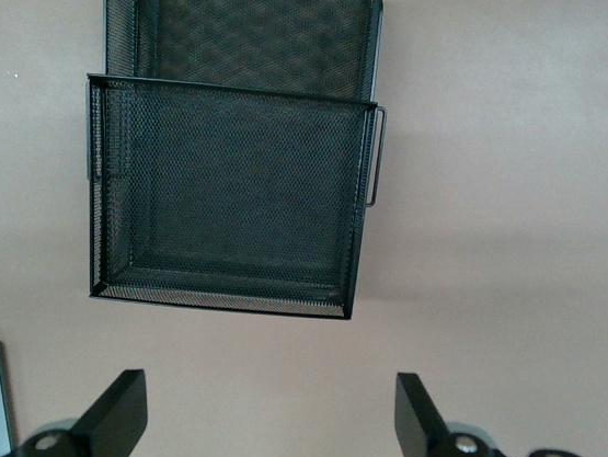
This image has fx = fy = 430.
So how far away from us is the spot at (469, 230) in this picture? 21.1 inches
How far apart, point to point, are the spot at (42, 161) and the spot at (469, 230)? 21.1 inches
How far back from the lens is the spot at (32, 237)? 20.9 inches
